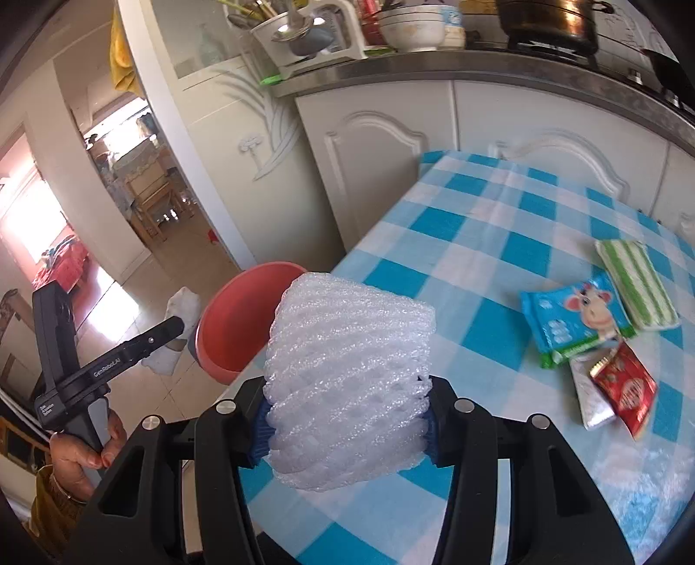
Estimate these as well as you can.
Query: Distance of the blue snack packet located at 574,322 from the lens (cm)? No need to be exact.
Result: 17 cm
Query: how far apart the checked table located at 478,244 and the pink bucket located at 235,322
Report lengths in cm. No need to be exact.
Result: 43 cm
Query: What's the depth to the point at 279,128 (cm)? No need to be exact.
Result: 64 cm
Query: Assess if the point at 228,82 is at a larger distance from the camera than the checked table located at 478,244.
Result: yep
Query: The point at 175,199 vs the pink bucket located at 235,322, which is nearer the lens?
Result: the pink bucket located at 235,322
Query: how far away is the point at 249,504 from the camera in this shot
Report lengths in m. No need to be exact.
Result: 0.15 m
